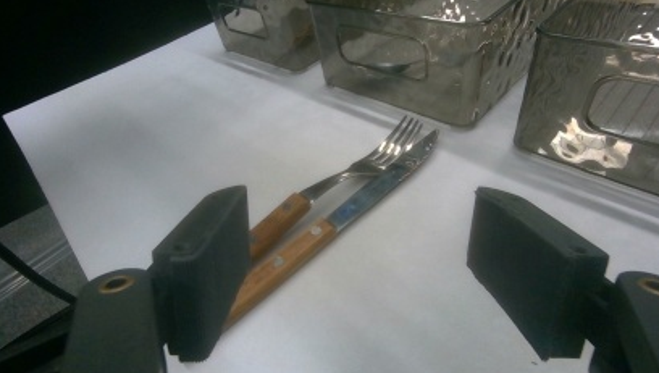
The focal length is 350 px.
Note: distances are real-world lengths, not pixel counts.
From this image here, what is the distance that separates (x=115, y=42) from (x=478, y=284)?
122.4 centimetres

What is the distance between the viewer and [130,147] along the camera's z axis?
1.034 feet

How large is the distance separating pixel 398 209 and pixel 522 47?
0.157 m

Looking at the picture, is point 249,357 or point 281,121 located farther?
point 281,121

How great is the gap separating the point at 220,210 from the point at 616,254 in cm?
18.8

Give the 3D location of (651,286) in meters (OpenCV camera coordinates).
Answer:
(0.057, 0.018, 0.062)

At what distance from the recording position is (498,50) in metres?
0.228

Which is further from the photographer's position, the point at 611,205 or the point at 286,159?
the point at 286,159

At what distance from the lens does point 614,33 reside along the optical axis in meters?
0.302

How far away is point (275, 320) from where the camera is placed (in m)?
0.175

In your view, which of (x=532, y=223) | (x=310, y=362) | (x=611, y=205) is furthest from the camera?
(x=611, y=205)

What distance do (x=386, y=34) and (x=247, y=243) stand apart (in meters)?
0.200

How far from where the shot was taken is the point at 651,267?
6.39 inches

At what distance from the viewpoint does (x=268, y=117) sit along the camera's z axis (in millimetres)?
312

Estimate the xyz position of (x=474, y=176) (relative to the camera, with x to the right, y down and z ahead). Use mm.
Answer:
(91, -6, 220)

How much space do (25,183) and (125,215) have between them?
1.306m

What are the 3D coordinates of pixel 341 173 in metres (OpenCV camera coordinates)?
(0.008, -0.008, 0.231)

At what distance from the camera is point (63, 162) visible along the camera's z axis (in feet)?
1.040

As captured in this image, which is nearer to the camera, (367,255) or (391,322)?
(391,322)

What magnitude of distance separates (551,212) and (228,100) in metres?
0.287

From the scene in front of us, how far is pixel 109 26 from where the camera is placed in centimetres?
101.2

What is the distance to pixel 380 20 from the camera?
0.240 metres

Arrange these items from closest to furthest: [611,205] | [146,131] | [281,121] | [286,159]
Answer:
[611,205] < [286,159] < [281,121] < [146,131]
